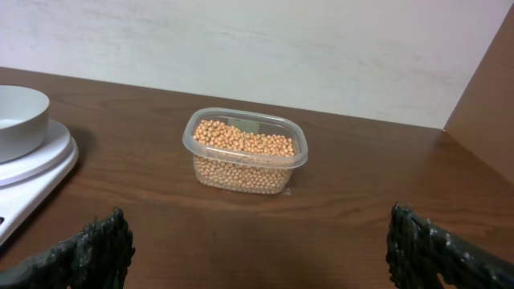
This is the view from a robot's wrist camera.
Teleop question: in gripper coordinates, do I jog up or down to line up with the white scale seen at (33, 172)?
Move down.

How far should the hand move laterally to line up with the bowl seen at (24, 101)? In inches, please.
That's 11 inches to the left.

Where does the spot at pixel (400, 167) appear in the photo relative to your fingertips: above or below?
In the photo, the spot at pixel (400, 167) is above the fingertips.

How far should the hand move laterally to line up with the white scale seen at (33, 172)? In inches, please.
That's 9 inches to the left.

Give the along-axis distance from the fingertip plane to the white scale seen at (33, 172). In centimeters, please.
16 centimeters ahead.

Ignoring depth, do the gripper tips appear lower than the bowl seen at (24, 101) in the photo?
Yes.

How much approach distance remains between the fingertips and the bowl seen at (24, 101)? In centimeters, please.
24 centimeters in the pointing direction.

